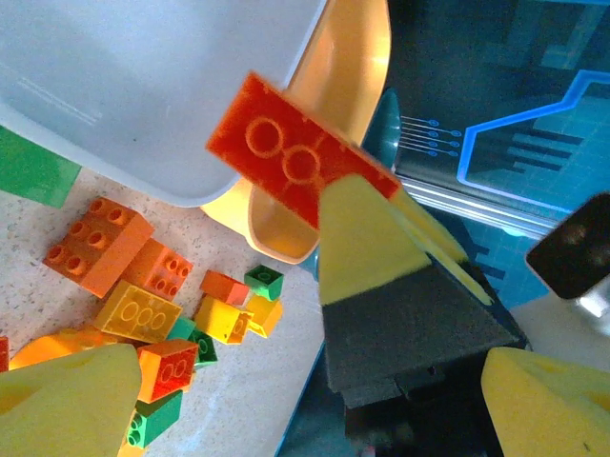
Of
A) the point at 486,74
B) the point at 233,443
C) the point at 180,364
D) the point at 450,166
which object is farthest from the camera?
the point at 450,166

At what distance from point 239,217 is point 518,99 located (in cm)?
44.9

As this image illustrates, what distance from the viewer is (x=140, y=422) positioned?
27.7 centimetres

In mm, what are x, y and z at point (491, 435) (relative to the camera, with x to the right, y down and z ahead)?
(57, 64, 112)

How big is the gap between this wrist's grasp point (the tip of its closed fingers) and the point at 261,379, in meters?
0.51

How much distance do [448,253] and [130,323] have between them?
205mm

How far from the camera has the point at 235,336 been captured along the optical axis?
340 mm

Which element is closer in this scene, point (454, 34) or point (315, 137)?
point (315, 137)

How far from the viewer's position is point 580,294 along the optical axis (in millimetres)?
136

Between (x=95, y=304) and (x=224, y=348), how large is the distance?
204 mm

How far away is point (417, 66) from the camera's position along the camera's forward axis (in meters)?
0.52

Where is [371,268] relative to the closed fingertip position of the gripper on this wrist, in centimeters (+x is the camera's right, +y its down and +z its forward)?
(1.8, -2.3, 1.4)

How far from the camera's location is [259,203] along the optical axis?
0.36m

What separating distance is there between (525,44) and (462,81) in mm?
101

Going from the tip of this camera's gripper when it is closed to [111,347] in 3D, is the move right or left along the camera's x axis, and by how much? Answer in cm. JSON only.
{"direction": "left", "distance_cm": 4.6}

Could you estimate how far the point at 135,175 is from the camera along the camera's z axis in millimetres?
148

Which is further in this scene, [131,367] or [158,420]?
[158,420]

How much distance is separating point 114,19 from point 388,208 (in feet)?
0.57

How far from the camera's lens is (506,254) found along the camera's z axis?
81.3 cm

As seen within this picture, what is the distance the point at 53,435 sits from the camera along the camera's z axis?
0.212 ft

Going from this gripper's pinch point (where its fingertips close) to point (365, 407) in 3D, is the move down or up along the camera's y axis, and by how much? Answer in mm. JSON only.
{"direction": "down", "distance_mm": 30}

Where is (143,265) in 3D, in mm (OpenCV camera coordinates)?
(-106, 24, 243)

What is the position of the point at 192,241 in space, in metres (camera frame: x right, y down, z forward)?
(-0.093, 0.011, 0.304)

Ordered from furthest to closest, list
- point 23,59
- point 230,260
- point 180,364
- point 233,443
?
point 233,443, point 230,260, point 180,364, point 23,59

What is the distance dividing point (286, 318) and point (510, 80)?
0.45 m

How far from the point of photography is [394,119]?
498mm

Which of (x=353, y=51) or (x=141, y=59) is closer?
(x=141, y=59)
